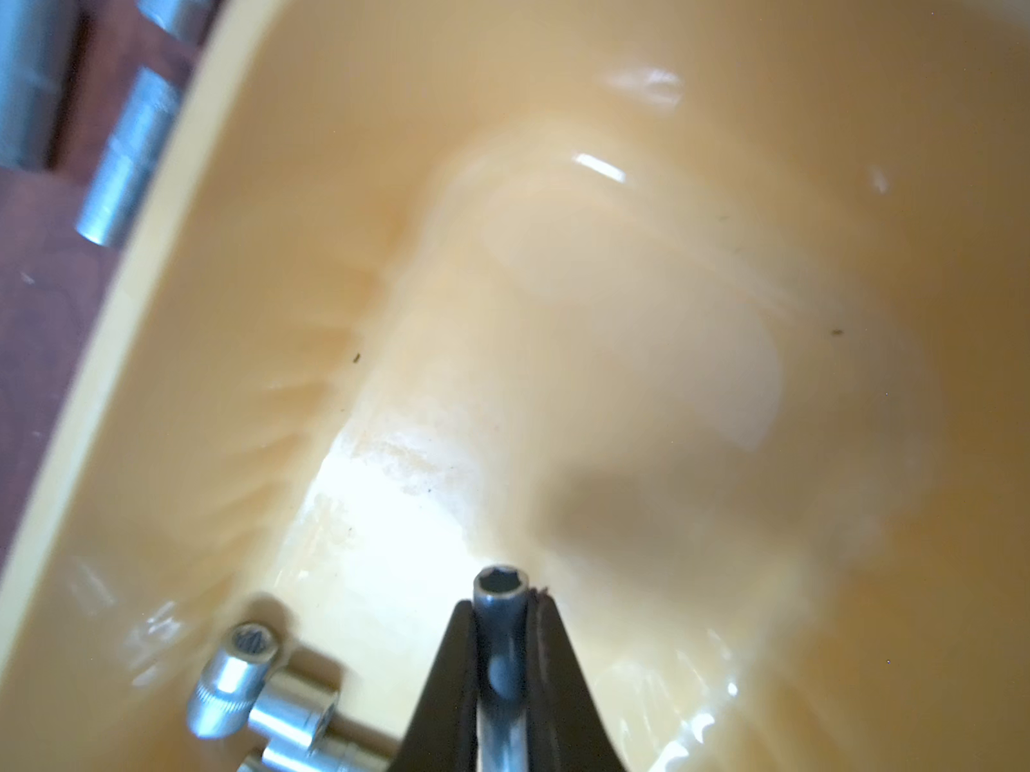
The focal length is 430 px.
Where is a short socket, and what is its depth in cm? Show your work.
Pixel: (226, 689)
Opposite edges: (204, 668), (258, 694)
Apparent span = sqrt((258 - 204)^2 + (694 - 668)^2) = 60 px
Real span: about 1.7 cm
Depth = focal length * real span / apparent span = 430 * 1.7 / 60 = 12.2 cm
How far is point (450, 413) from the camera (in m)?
0.119
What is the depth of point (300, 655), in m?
0.132
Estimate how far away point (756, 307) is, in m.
0.111
